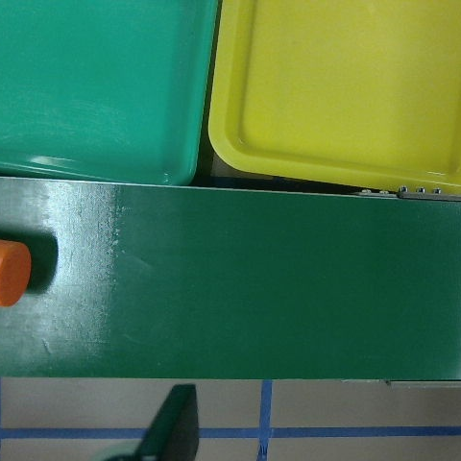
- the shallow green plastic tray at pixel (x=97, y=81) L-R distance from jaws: left by 19 cm
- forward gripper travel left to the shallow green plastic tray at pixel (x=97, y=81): 25 cm
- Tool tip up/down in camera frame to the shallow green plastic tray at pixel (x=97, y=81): up
